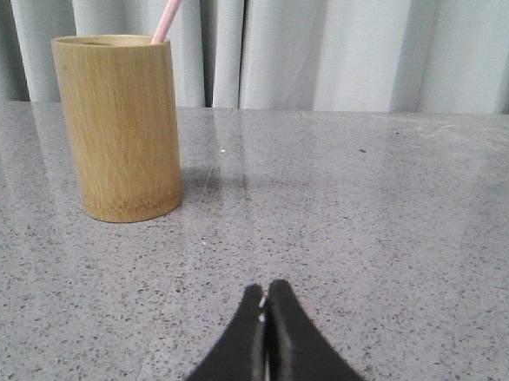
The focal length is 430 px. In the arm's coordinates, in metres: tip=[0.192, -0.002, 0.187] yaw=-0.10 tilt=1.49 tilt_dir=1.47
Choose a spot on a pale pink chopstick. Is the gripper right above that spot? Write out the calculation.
Pale pink chopstick: at (161, 30)
Going straight down, the gripper lands: below the image
Error right in the image ≈ -0.074 m
Error up in the image ≈ 0.223 m
Image right, in the arm's axes = (cos(yaw), sin(yaw)) = (cos(-0.10), sin(-0.10)) = (0.995, -0.100)
Image up, in the arm's axes = (-sin(yaw), cos(yaw)) = (0.100, 0.995)
Move = error right × image right + error up × image up = -0.074 × (0.995, -0.100) + 0.223 × (0.100, 0.995) = (-0.051, 0.229) m
New position = tip + move = (0.192, -0.002) + (-0.051, 0.229) = (0.141, 0.227) m
Distance to move = √((-0.051)² + 0.229²) = 0.235 m
Lined up (within 0.02 m)? 0.235 ≥ 0.02, so no
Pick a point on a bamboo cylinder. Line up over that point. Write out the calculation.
Bamboo cylinder: at (114, 77)
Going straight down, the gripper lands: below the image
Error right in the image ≈ -0.101 m
Error up in the image ≈ 0.193 m
Image right, in the arm's axes = (cos(yaw), sin(yaw)) = (cos(-0.10), sin(-0.10)) = (0.995, -0.100)
Image up, in the arm's axes = (-sin(yaw), cos(yaw)) = (0.100, 0.995)
Move = error right × image right + error up × image up = -0.101 × (0.995, -0.100) + 0.193 × (0.100, 0.995) = (-0.081, 0.202) m
New position = tip + move = (0.192, -0.002) + (-0.081, 0.202) = (0.111, 0.200) m
Distance to move = √((-0.081)² + 0.202²) = 0.218 m
Lined up before the move (within 0.02 m)? 0.218 ≥ 0.02, so no
